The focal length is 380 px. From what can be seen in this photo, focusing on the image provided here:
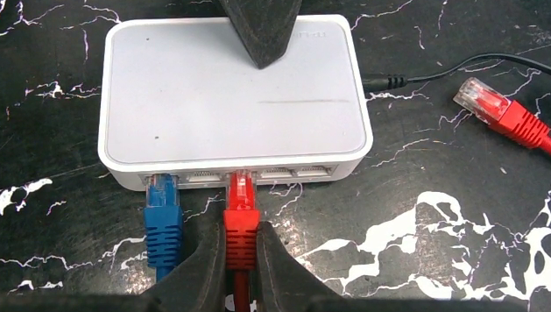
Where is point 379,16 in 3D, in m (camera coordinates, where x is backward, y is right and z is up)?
(-0.201, 0.052, 0.070)

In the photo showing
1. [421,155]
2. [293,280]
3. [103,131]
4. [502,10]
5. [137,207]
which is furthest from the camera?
[502,10]

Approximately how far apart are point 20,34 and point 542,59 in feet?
0.847

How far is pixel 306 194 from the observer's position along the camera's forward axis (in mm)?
169

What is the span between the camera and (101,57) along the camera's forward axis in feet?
0.578

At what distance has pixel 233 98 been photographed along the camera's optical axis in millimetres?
148

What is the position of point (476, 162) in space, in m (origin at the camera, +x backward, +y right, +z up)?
(-0.184, 0.093, -0.003)

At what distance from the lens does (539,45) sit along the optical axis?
0.208 m

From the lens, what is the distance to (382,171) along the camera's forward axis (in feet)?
0.579

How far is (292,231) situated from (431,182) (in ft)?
0.225

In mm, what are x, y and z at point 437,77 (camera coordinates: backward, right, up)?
(-194, 79, 38)

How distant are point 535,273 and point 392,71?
0.365ft

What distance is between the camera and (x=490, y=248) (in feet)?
0.565

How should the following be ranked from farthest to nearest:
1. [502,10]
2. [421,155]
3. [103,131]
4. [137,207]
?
1. [502,10]
2. [421,155]
3. [137,207]
4. [103,131]

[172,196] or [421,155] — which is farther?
[421,155]

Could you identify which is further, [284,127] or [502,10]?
[502,10]

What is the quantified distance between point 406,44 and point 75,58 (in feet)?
0.528

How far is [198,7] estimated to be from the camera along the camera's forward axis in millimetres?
190

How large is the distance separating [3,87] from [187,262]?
0.447 ft

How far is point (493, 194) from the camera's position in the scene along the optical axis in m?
0.180

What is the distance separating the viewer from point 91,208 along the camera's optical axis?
15.6 centimetres

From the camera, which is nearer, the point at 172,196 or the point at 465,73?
the point at 172,196
